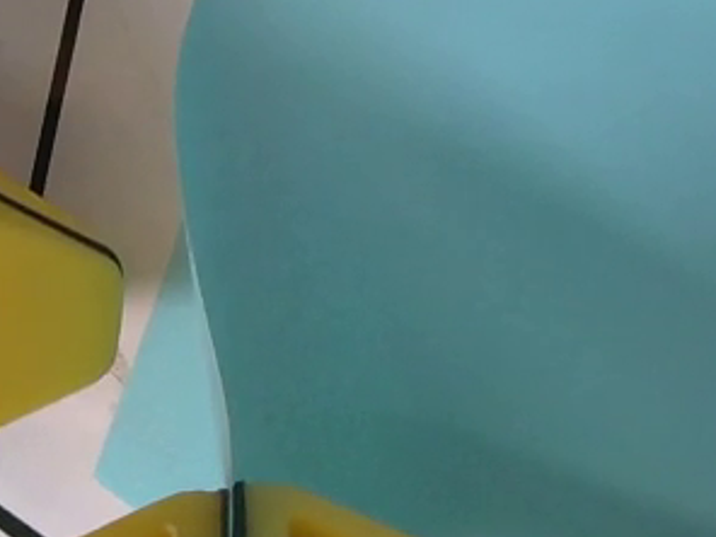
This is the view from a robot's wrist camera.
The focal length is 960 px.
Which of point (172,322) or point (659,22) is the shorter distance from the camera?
Point (659,22)
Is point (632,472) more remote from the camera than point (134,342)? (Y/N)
N
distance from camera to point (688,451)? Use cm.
10.8 centimeters
